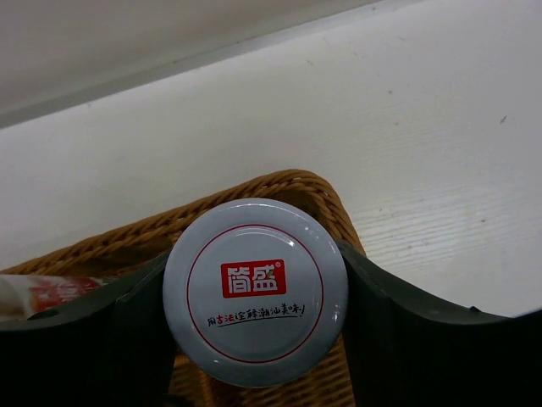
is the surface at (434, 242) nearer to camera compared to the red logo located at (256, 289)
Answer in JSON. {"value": false}
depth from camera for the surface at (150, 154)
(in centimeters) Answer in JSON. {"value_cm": 34.1}
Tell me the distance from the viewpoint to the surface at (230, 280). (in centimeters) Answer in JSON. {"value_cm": 10.2}
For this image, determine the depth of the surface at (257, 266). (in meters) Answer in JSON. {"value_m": 0.103}
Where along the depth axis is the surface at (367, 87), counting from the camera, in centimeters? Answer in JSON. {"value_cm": 31.2}
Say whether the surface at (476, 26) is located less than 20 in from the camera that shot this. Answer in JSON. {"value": true}
